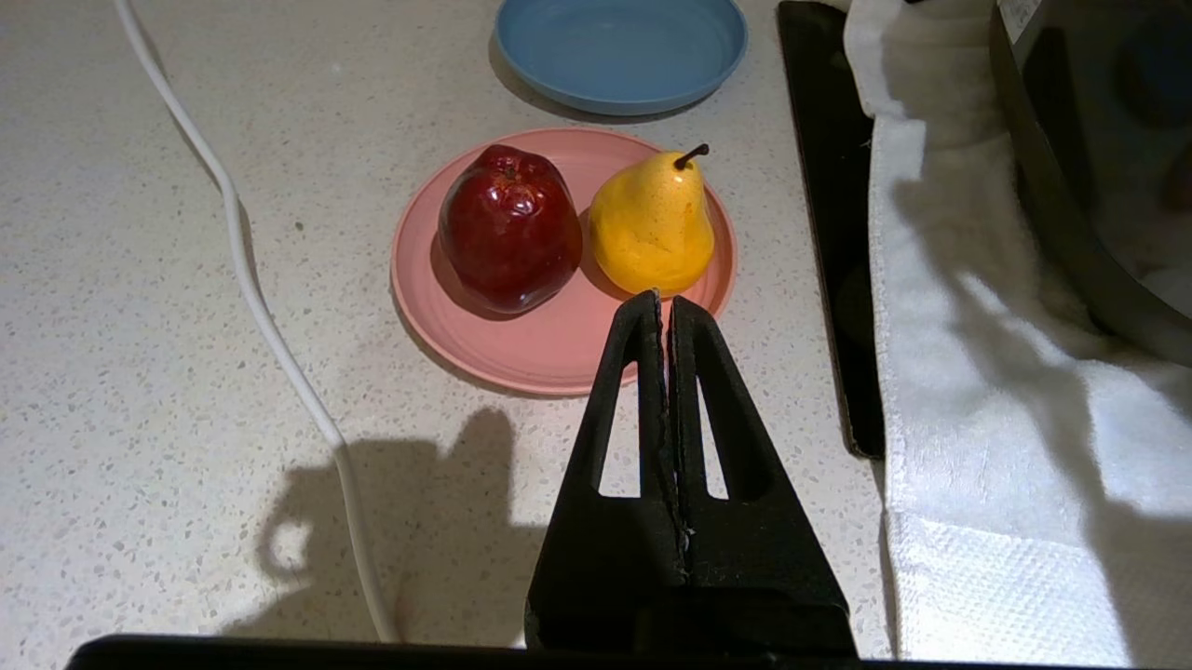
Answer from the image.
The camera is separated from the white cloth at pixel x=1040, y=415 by 32.0 cm.
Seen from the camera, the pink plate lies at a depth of 33.5 cm.
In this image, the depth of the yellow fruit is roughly 30.6 cm.
